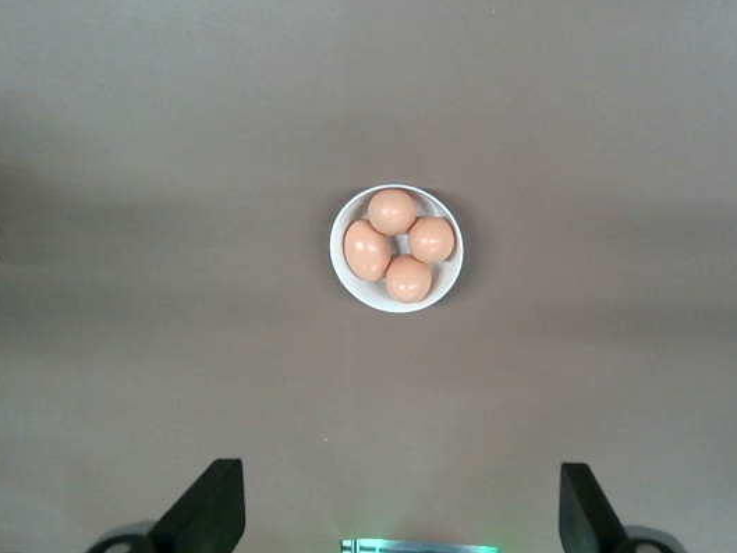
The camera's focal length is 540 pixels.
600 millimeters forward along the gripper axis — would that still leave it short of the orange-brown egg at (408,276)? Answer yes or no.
no

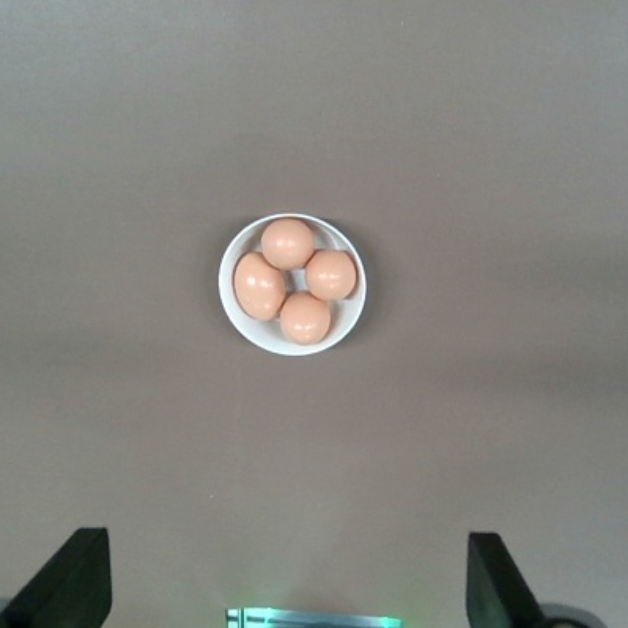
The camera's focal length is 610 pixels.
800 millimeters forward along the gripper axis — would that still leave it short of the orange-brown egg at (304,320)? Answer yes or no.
no

